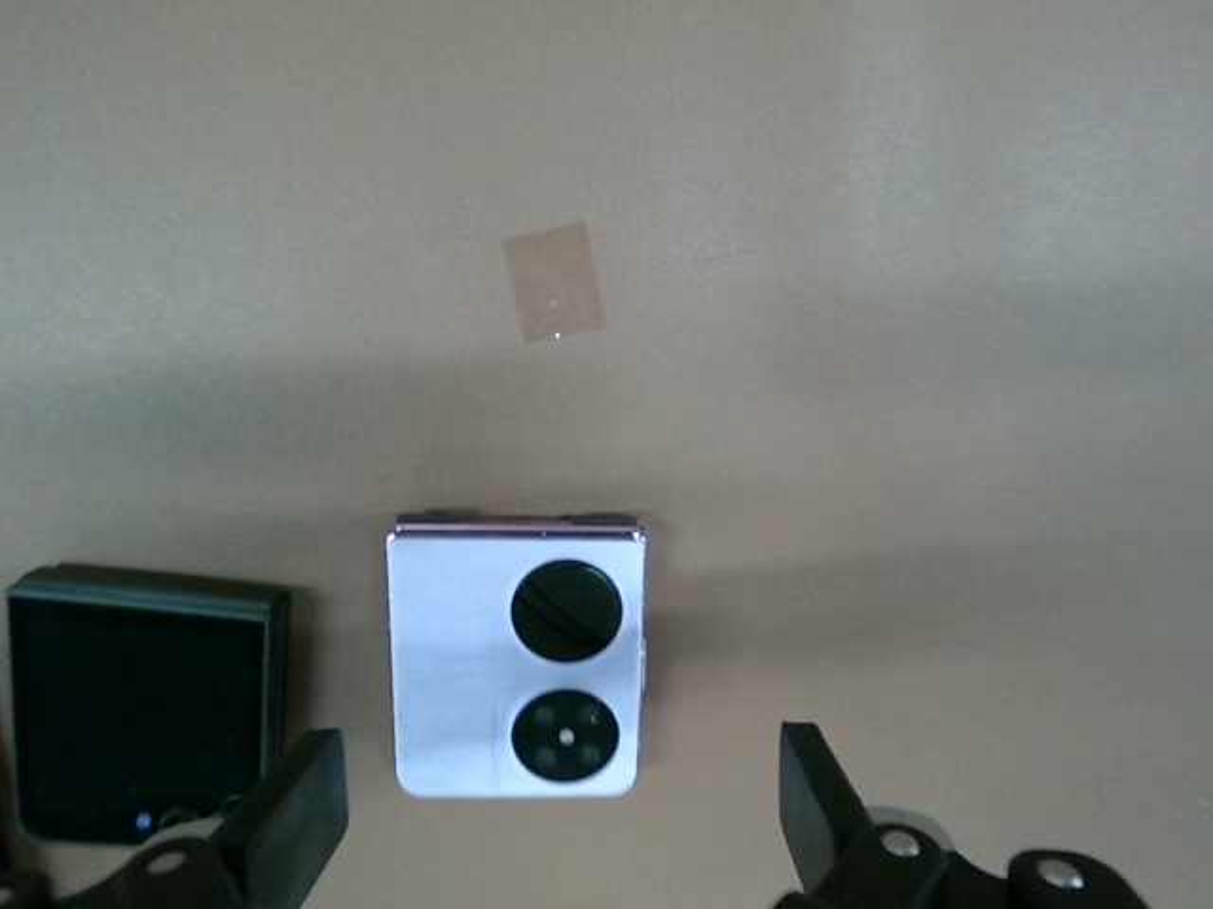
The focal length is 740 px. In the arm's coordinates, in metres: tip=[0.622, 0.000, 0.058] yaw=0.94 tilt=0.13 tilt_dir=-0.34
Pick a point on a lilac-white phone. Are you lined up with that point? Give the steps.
Lilac-white phone: pixel (516, 656)
Spot straight below the gripper: (570, 640)
Gap right in the picture ≈ -0.016 m
Gap up in the picture ≈ -0.005 m
Picture right, in the arm's axes = (cos(yaw), sin(yaw)) = (cos(0.94), sin(0.94)) = (0.590, 0.808)
Picture up, in the arm's axes = (-sin(yaw), cos(yaw)) = (-0.808, 0.590)
Move = gap right × picture right + gap up × picture up = -0.016 × (0.590, 0.808) + (-0.005) × (-0.808, 0.590) = (-0.005, -0.016) m
New position = tip + move = (0.622, 0.000) + (-0.005, -0.016) = (0.617, -0.016) m
Length of the move = √((-0.005)² + (-0.016)²) = 0.017 m
Lined up (within 0.02 m)? 0.017 < 0.02, so yes
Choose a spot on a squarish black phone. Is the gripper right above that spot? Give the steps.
Squarish black phone: pixel (144, 697)
Spot straight below the gripper: (570, 640)
Gap right in the picture ≈ -0.126 m
Gap up in the picture ≈ -0.016 m
Picture right, in the arm's axes = (cos(yaw), sin(yaw)) = (cos(0.94), sin(0.94)) = (0.590, 0.808)
Picture up, in the arm's axes = (-sin(yaw), cos(yaw)) = (-0.808, 0.590)
Move = gap right × picture right + gap up × picture up = -0.126 × (0.590, 0.808) + (-0.016) × (-0.808, 0.590) = (-0.061, -0.111) m
New position = tip + move = (0.622, 0.000) + (-0.061, -0.111) = (0.561, -0.111) m
Length of the move = √((-0.061)² + (-0.111)²) = 0.127 m
Lined up (within 0.02 m)? 0.127 ≥ 0.02, so no
